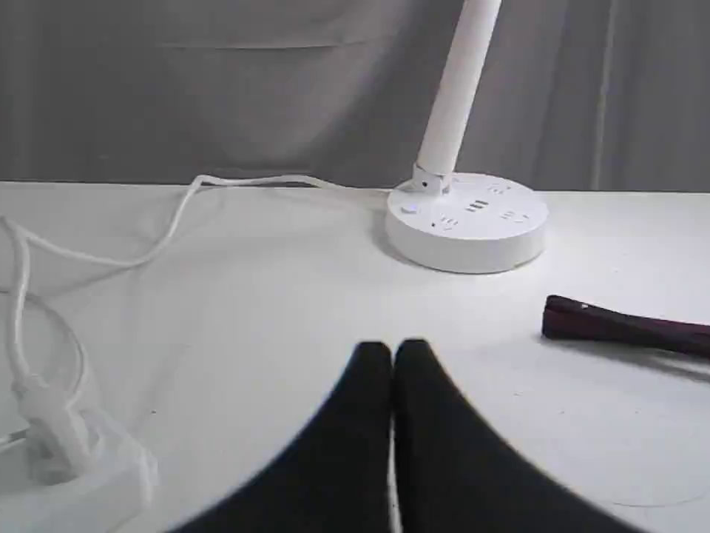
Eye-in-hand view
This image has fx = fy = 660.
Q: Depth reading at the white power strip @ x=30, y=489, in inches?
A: around 12.9 inches
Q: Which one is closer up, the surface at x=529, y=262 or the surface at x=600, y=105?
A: the surface at x=529, y=262
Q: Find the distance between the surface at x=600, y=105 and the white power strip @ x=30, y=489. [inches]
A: around 50.6 inches
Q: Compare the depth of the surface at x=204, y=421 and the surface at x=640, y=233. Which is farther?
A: the surface at x=640, y=233
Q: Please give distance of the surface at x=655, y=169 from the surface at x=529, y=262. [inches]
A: around 39.0 inches
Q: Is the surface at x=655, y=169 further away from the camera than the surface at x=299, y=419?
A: yes
